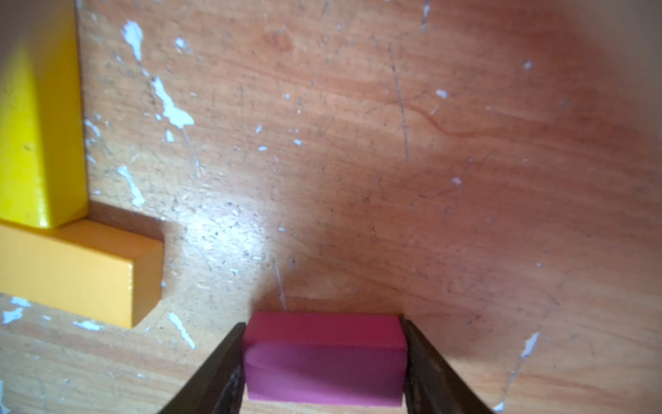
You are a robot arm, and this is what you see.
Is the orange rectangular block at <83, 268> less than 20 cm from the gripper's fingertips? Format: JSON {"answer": true}
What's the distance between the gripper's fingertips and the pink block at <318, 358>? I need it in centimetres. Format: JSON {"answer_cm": 1.2}
